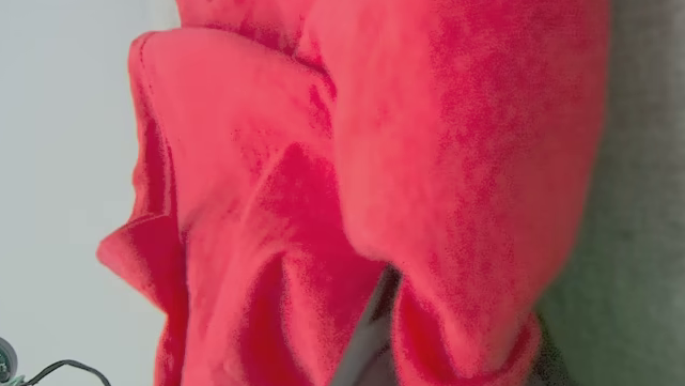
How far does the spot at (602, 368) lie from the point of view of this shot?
8.5 cm or so.
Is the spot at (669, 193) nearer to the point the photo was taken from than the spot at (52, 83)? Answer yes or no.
yes
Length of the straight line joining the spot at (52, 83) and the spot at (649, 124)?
I'd say 90.5 cm.
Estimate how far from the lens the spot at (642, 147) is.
Somewhere near 7.2 cm.
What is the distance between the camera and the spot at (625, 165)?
I'd estimate 7.6 cm.
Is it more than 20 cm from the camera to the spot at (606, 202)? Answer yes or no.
no
